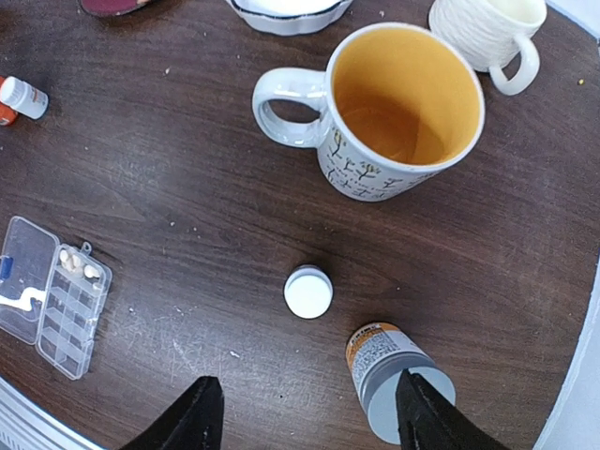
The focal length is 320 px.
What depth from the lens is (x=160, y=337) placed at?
0.254 meters

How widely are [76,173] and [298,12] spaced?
26.2 cm

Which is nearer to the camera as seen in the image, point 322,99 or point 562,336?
point 322,99

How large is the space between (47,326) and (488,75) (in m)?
0.535

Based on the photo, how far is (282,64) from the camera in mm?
270

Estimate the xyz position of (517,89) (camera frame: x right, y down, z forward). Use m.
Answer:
(0.196, -0.122, 0.229)

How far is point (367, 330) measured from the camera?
0.237 meters

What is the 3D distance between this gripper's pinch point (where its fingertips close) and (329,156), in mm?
146

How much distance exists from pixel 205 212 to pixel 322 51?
0.604ft

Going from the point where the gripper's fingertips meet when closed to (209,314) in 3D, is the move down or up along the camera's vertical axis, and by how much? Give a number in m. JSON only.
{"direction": "down", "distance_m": 0.024}

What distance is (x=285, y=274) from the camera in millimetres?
258

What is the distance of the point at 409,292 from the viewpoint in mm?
258

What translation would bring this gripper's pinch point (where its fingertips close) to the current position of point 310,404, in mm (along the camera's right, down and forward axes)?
(4, 107, 159)

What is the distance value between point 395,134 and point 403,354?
17.7cm

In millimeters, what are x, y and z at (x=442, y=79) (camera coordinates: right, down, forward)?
(83, -86, 165)

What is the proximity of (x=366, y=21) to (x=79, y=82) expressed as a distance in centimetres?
31.7

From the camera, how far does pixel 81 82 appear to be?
10.58 inches

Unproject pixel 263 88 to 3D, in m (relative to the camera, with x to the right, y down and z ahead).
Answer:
(-0.023, -0.076, 0.168)

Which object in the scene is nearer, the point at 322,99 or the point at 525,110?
the point at 322,99

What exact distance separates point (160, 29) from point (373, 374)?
367 millimetres

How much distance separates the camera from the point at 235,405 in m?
0.251

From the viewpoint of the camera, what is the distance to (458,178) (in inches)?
10.40

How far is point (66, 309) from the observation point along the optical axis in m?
0.245

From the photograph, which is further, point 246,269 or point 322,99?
point 246,269

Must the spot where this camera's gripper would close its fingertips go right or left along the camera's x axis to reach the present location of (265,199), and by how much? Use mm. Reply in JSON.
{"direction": "left", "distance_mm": 34}
